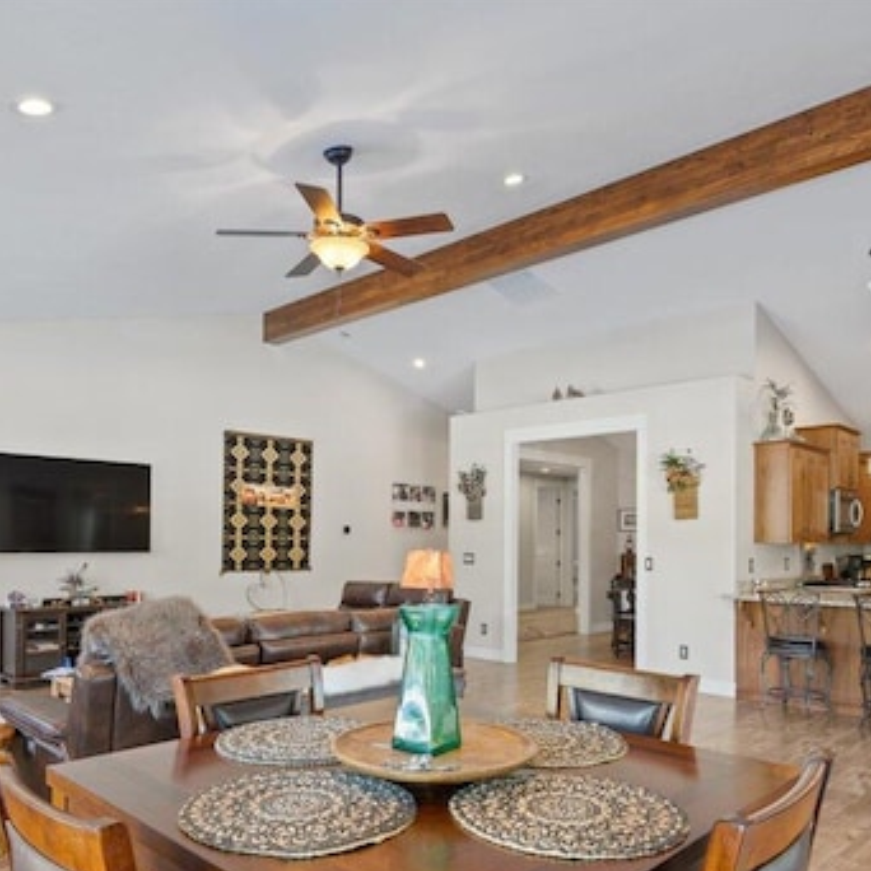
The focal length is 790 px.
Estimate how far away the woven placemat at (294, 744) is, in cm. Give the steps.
Edge pixels: (214, 748), (357, 723)
True size ≈ 34.6 cm
Apparent size = √((357 − 214)² + (748 − 723)²) = 145 px
Distance from the camera = focal length × true size / apparent size = 790 × 34.6 / 145 = 188.5 cm
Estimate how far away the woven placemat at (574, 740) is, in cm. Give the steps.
Edge pixels: (508, 722), (627, 749)
True size ≈ 28.9 cm
Apparent size = √((627 − 508)² + (749 − 722)²) = 122 px
Distance from the camera = focal length × true size / apparent size = 790 × 28.9 / 122 = 187.1 cm
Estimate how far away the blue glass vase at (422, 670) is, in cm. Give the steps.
Edge pixels: (427, 601), (426, 758)
True size ≈ 32.1 cm
Apparent size = √((427 − 426)² + (758 − 601)²) = 157 px
Distance from the camera = focal length × true size / apparent size = 790 × 32.1 / 157 = 161.5 cm
